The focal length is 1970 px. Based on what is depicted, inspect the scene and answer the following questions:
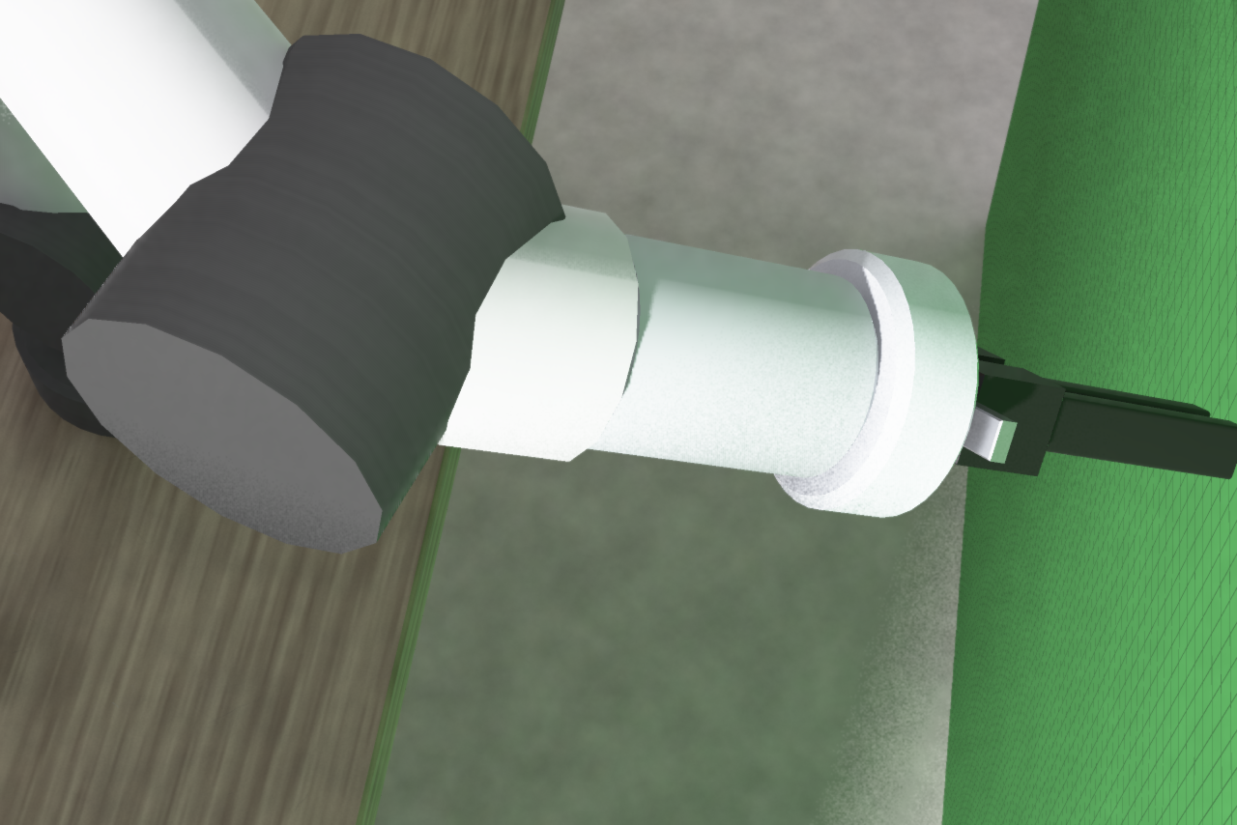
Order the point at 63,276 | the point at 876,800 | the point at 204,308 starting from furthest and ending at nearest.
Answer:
the point at 876,800 → the point at 63,276 → the point at 204,308

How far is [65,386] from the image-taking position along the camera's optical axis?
0.883 m

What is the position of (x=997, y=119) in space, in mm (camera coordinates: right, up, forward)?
(422, 327, 2197)

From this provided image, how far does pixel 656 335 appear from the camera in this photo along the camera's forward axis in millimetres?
493

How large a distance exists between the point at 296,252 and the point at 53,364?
0.490m

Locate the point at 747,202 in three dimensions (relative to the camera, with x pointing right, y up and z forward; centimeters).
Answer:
(14.0, 22.8, 214.0)

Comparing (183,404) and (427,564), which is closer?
(183,404)

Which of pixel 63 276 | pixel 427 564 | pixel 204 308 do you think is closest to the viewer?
pixel 204 308

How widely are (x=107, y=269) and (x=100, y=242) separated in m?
0.011

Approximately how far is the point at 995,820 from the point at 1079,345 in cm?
35.1

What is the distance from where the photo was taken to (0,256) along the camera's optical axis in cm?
81.9

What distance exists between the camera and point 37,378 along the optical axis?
2.918 ft

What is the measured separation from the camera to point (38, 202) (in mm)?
801

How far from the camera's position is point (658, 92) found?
2225 mm

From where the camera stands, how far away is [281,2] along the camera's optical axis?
1.052 meters

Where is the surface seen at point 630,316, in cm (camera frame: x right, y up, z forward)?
(0.3, 2.4, 48.5)

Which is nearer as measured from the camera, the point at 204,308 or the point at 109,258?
the point at 204,308

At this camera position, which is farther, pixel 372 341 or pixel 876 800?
pixel 876 800

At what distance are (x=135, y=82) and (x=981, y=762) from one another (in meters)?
1.168

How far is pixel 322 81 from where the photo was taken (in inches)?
18.17

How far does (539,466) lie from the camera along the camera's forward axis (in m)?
1.967

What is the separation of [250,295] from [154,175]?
0.051m

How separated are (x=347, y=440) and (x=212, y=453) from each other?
5.1 cm
